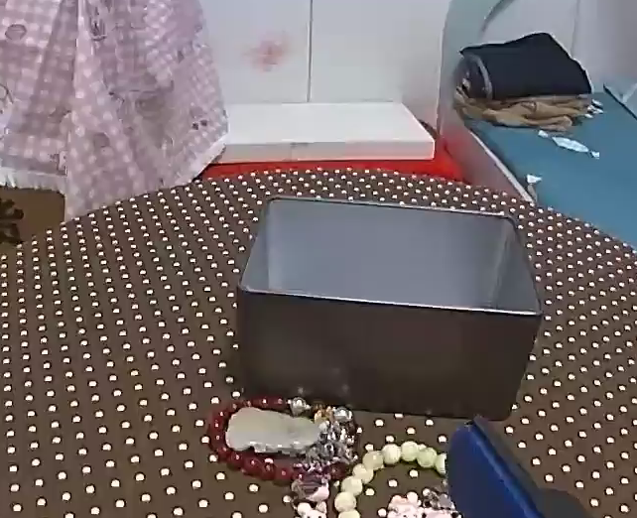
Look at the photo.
Operator: distance from camera to the spot at (504, 163)? (Unit: cm)
Robot: 135 centimetres
Operator: Give an estimate of the distance between the spot at (443, 131) and the spot at (536, 4). (Unit: cm)
Robot: 47 centimetres
Operator: From the camera, how far is the spot at (221, 353)? (Unit: cm)
Robot: 34 centimetres
Operator: I need the actual distance from the spot at (221, 353) to the spot at (608, 369), not the on-screen one. (Unit: cm)
Robot: 23 centimetres
Operator: Give me the depth of the spot at (202, 273). (Unit: cm)
Robot: 41 centimetres
Operator: How far does the spot at (265, 110) sit from the spot at (202, 273)? (Unit: cm)
Robot: 128 centimetres
Operator: I want to know how far the spot at (265, 110) is from the camera. (Unit: cm)
Robot: 162 centimetres
